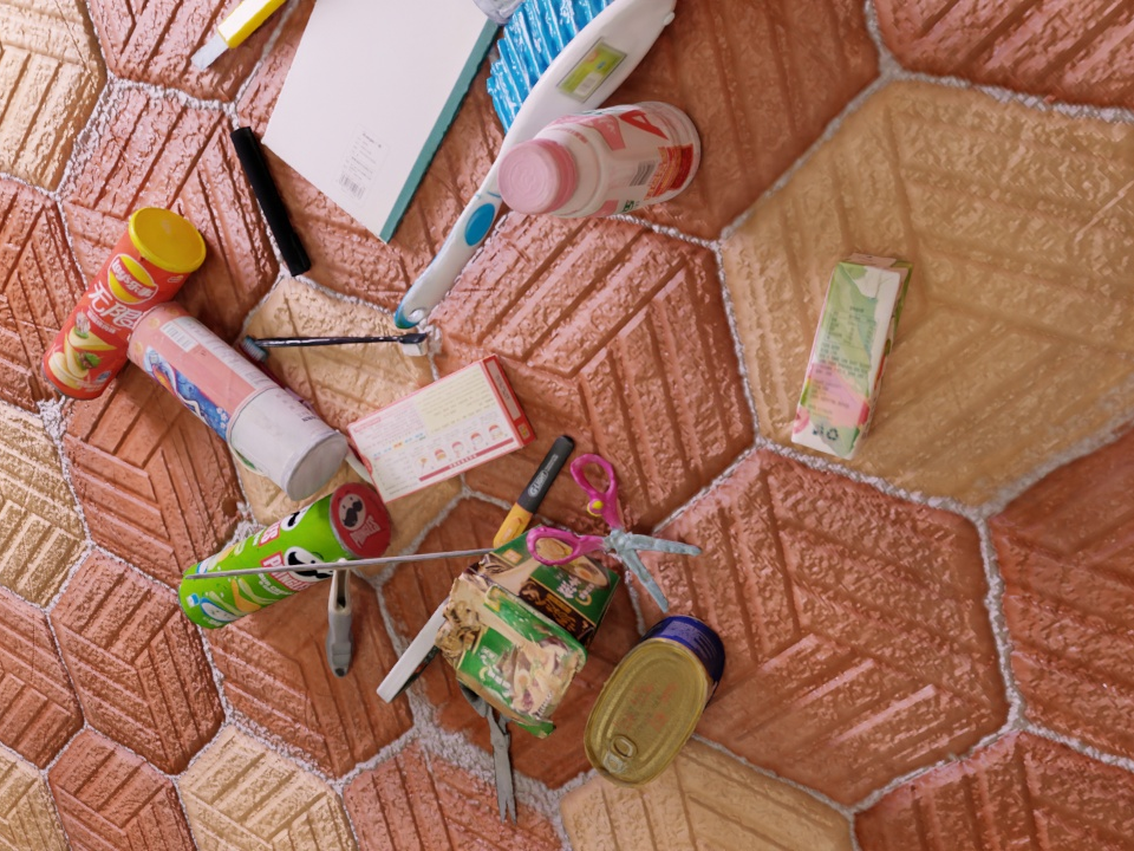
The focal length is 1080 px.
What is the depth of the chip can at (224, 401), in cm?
95.7
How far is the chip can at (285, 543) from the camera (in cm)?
100.7
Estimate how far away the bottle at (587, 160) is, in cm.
66.6
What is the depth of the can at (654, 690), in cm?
84.7
